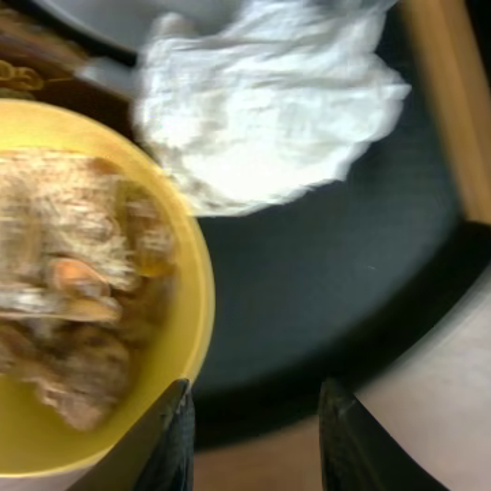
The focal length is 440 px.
The white tissue within 0.2 m of the fingers' ends?
yes

